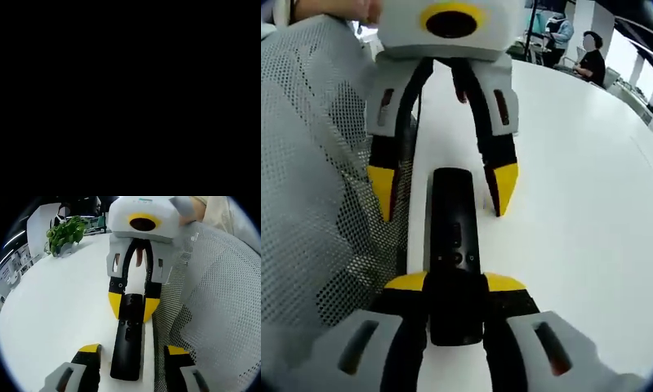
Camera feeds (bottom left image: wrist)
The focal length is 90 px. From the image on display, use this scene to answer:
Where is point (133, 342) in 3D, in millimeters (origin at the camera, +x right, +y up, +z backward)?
(4, -68, -116)

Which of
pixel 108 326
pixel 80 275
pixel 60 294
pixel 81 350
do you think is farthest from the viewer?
pixel 80 275

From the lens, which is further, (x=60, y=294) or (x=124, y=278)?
(x=60, y=294)

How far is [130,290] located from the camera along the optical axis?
21.5 centimetres

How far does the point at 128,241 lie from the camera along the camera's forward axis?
10.6cm

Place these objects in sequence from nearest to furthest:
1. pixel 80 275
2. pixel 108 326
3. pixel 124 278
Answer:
pixel 124 278 → pixel 108 326 → pixel 80 275

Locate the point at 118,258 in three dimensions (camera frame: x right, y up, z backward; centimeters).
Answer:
(-1.7, 5.0, -12.0)

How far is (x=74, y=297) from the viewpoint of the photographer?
0.194 m

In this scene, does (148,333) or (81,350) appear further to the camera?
(148,333)

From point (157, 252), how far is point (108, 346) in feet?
0.508

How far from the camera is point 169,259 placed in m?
0.109

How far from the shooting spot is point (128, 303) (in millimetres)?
160

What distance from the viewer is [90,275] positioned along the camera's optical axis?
265mm

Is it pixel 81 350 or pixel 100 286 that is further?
pixel 100 286

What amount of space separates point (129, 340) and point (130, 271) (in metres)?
0.212

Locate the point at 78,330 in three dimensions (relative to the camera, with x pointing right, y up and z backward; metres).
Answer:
(-0.096, -0.065, -0.136)

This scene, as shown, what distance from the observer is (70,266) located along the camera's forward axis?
0.324m

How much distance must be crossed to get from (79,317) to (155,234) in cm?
18.5

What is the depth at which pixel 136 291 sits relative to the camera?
0.698ft

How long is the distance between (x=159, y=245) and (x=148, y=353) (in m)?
0.156

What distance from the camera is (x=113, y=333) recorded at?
0.139 metres

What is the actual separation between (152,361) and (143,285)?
0.176m

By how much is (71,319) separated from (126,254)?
0.158 metres
